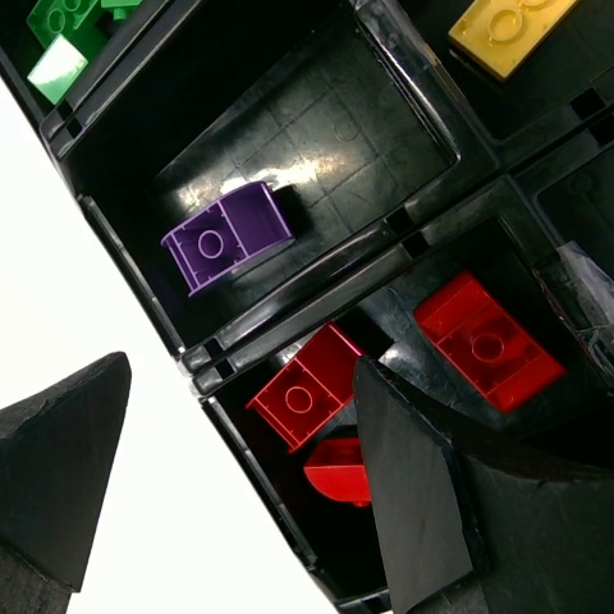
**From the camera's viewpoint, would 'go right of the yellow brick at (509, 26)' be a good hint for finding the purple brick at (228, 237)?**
no

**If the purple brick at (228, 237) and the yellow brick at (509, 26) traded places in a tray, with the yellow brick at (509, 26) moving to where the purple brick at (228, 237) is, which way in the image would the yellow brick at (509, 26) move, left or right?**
left

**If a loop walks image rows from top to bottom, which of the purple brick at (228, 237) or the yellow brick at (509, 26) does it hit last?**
the purple brick

